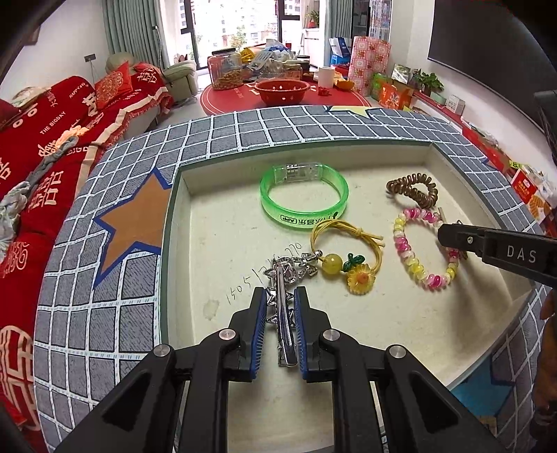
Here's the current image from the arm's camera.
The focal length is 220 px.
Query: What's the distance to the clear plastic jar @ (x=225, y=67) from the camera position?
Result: Depth: 0.90 m.
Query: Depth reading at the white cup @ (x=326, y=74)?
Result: Approximately 0.74 m.
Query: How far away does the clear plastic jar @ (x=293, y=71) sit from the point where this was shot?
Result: That's 0.79 m.
